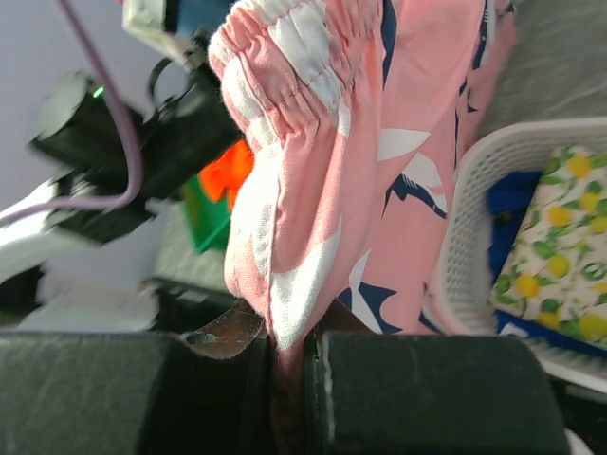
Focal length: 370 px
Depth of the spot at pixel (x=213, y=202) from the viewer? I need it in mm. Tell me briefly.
The depth is 853 millimeters.
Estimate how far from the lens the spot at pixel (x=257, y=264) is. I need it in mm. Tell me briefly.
Estimated at 87 millimeters.
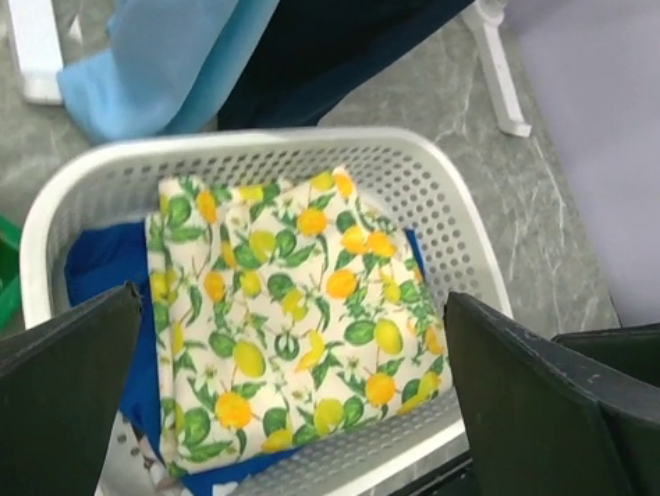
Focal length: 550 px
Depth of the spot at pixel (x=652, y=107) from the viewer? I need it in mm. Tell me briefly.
The depth is 696 millimeters.
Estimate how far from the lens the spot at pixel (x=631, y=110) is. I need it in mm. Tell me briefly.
Estimated at 715 millimeters.
